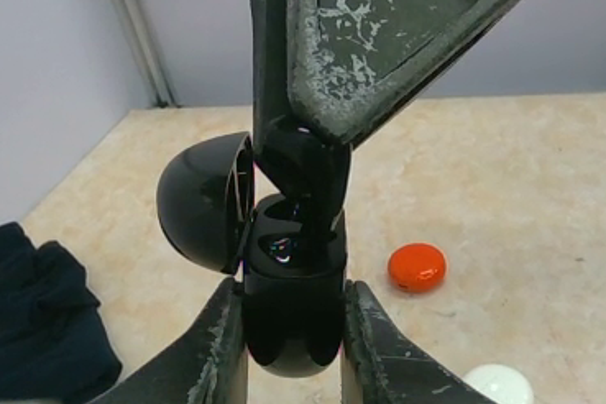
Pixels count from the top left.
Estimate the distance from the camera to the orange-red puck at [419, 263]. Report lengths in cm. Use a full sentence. The range from the camera to the orange-red puck at [419, 263] is 53.8 cm.
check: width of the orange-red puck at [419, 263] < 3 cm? nope
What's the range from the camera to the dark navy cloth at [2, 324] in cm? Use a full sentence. The range from the camera to the dark navy cloth at [2, 324] is 54.3 cm.
